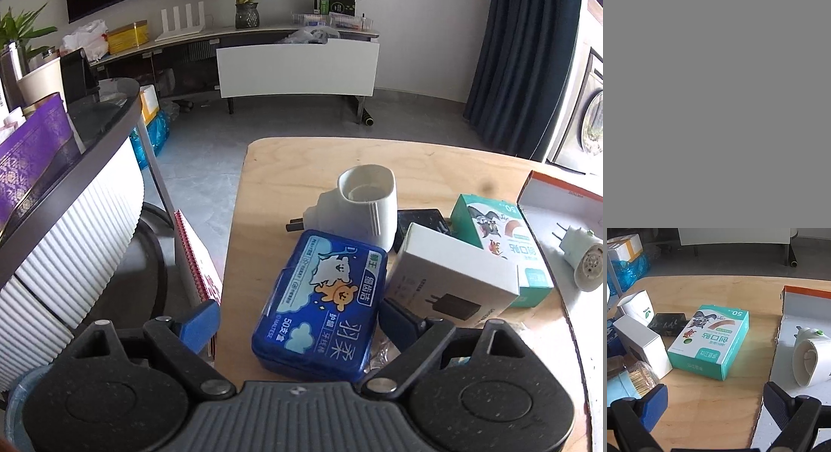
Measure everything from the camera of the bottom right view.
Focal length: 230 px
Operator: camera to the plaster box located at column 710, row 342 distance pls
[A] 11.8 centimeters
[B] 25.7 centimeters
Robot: B
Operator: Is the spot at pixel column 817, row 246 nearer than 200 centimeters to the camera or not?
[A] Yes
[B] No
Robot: A
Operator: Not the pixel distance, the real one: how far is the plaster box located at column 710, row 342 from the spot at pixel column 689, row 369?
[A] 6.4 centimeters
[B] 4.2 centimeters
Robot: B
